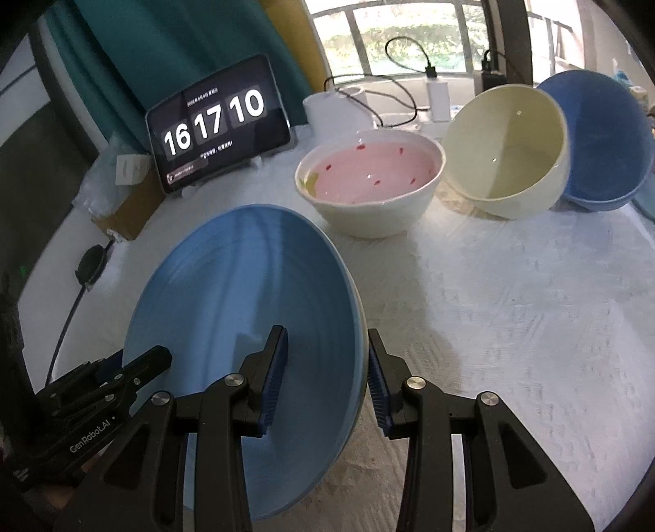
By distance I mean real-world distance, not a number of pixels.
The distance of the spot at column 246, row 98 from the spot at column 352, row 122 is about 6.7 inches.
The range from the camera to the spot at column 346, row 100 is 11.2 inches.
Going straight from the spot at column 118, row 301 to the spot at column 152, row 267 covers 3.0 inches.
